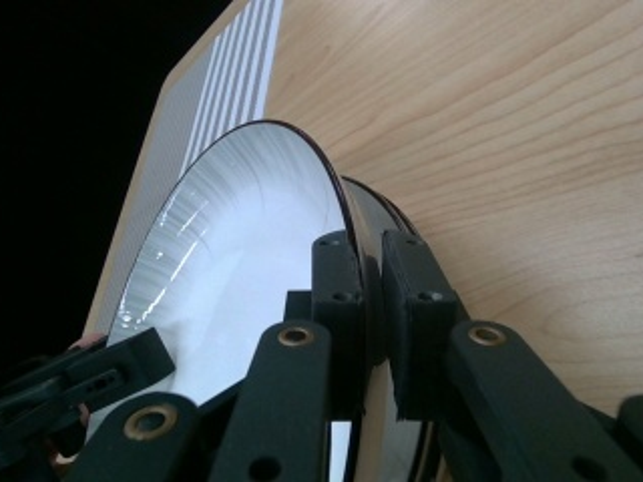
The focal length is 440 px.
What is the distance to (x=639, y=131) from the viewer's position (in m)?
0.139

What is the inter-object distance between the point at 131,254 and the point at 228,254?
0.344m

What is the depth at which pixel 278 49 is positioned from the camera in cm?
39.3

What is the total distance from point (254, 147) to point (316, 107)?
139mm

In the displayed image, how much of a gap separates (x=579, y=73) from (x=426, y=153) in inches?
2.73

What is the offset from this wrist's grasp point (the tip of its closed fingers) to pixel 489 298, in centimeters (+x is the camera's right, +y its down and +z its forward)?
(5.0, 1.5, 4.6)

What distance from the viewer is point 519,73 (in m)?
0.183

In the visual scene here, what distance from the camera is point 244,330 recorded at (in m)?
0.188

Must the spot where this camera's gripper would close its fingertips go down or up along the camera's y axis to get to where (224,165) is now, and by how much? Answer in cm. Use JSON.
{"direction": "up", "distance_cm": 4.0}

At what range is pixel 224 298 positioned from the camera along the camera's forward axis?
203 mm

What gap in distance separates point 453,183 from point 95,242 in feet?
2.857

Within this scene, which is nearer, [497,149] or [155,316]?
[497,149]

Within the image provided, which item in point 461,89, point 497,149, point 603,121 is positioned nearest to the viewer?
point 603,121

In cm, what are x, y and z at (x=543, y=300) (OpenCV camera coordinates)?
(7.4, 2.0, 14.3)

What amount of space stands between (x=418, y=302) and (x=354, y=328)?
1.2 centimetres

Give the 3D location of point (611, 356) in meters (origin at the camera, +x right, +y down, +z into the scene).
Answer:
(0.084, 0.033, 0.123)

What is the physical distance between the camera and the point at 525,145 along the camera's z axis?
169 millimetres

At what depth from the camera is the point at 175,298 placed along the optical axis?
22.1 centimetres

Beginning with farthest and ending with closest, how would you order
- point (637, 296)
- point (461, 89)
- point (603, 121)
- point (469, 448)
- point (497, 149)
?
point (461, 89) > point (497, 149) > point (603, 121) > point (637, 296) > point (469, 448)

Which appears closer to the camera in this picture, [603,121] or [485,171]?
[603,121]

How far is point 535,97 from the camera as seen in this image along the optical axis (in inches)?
6.81

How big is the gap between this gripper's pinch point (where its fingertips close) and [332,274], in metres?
0.029

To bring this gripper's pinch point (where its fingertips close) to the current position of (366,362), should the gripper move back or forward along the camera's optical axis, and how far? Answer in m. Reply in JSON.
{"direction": "back", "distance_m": 0.034}

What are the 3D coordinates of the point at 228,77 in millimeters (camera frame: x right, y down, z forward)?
(-100, -176, 470)

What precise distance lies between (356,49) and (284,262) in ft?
0.587

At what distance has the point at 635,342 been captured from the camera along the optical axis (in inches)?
4.73

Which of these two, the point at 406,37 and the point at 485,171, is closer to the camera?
the point at 485,171
